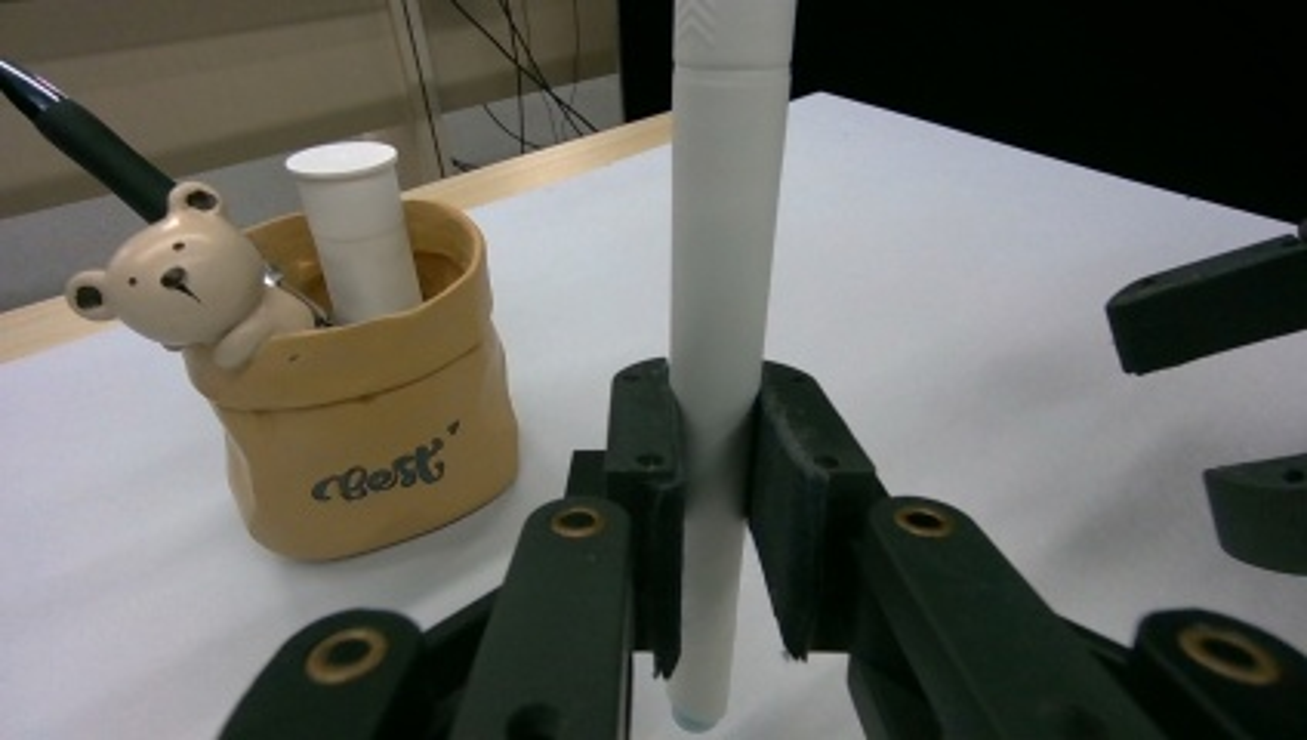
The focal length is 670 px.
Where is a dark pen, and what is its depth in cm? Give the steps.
Pixel: (87, 140)
Opposite edges: (66, 157), (97, 118)
Apparent span = sqrt((97 - 66)^2 + (157 - 118)^2) = 50 px
True span ≈ 1.1 cm
Depth = focal length * true span / apparent span = 670 * 1.1 / 50 = 14.7 cm
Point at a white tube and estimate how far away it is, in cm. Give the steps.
Pixel: (359, 232)
Opposite edges: (316, 239), (403, 218)
Apparent span = sqrt((403 - 316)^2 + (239 - 218)^2) = 89 px
True span ≈ 2.2 cm
Depth = focal length * true span / apparent span = 670 * 2.2 / 89 = 16.6 cm
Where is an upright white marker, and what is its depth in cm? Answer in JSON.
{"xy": [725, 279], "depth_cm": 8.4}
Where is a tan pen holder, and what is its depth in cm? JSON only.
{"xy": [365, 408], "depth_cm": 16.0}
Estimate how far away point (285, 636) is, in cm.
17.4
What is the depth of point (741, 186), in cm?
7.8
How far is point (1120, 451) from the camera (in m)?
0.218
